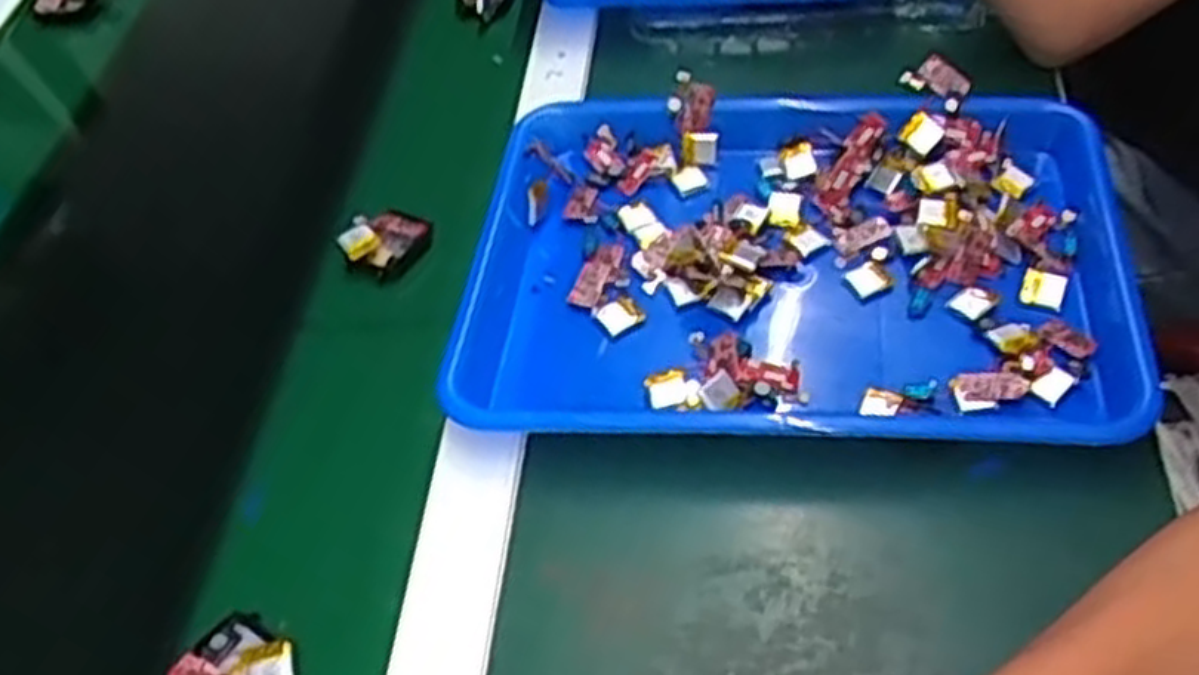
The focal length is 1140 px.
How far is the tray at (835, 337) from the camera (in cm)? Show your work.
Edges: (444, 355), (1154, 350)
True size ≈ 37.5 cm
Size in the image = √((1154 − 444)² + (355 − 350)²) = 710 px
Depth = focal length × true size / size in the image = 1140 × 37.5 / 710 = 60.2 cm
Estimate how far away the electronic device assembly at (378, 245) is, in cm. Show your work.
Edges: (335, 240), (432, 240)
True size ≈ 5.5 cm
Size in the image = 432 − 335 = 97 px
Depth = focal length × true size / size in the image = 1140 × 5.5 / 97 = 64.6 cm
